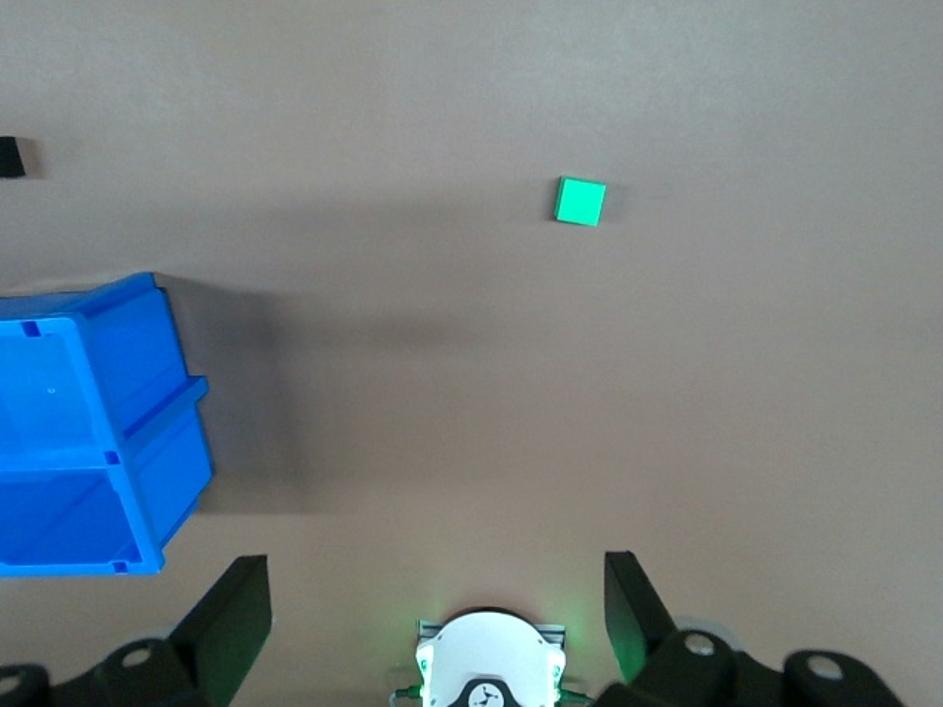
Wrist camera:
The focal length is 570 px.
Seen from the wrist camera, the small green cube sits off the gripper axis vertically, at 156 mm up.
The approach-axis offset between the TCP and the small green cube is 345 mm.
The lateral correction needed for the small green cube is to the right.
